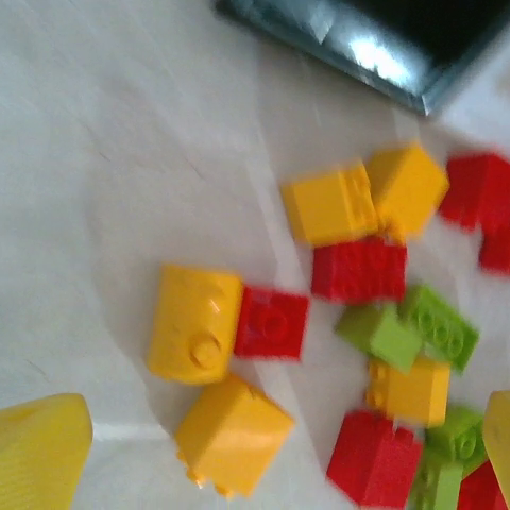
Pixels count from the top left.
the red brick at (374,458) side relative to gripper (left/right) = right
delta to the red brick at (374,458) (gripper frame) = 46 mm right / 113 mm down / 77 mm forward
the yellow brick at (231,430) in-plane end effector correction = 22 mm left / 67 mm down
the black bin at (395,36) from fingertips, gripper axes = 49 mm right / 79 mm up / 136 mm forward
